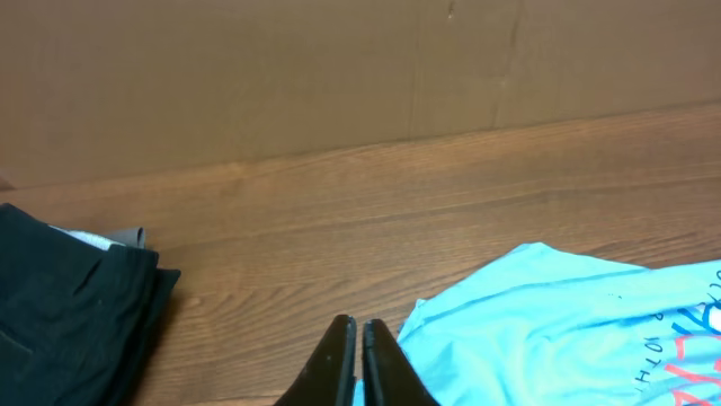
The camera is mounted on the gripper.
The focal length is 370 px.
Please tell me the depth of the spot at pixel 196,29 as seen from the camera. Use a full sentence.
The distance from the camera to the spot at pixel 196,29 is 460 millimeters.
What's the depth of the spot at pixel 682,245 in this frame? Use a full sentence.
The camera sees the spot at pixel 682,245 at a depth of 458 millimeters.
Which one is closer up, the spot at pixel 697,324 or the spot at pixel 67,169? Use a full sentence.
Comparing how far the spot at pixel 697,324 and the spot at pixel 67,169 are from the camera, the nearer is the spot at pixel 697,324.
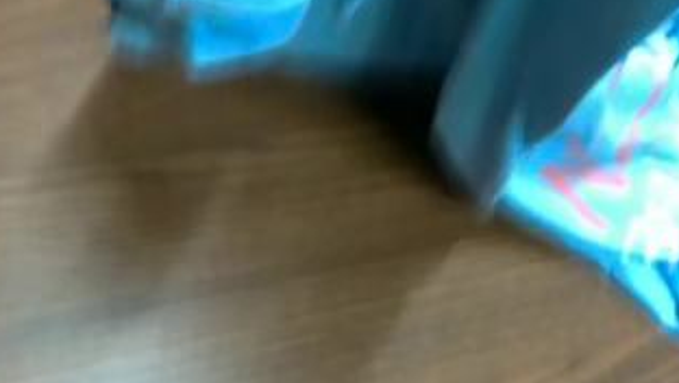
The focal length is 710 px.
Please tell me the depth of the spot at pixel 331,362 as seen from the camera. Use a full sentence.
The distance from the camera to the spot at pixel 331,362 is 349 millimeters.
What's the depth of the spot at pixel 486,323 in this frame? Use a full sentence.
The camera sees the spot at pixel 486,323 at a depth of 391 millimeters.
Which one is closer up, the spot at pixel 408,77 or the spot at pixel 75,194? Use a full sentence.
Comparing how far the spot at pixel 408,77 and the spot at pixel 75,194 are from the camera, the nearer is the spot at pixel 75,194.
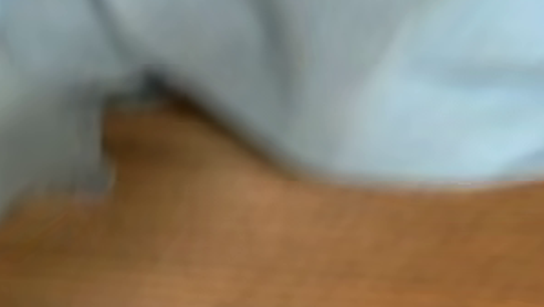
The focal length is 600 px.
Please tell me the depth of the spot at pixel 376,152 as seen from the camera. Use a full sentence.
The distance from the camera to the spot at pixel 376,152 is 160 millimeters.
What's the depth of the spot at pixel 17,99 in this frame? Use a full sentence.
The camera sees the spot at pixel 17,99 at a depth of 125 millimeters.
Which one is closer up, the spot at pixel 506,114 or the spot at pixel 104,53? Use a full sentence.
Comparing how far the spot at pixel 506,114 and the spot at pixel 104,53 are from the camera, the nearer is the spot at pixel 104,53.
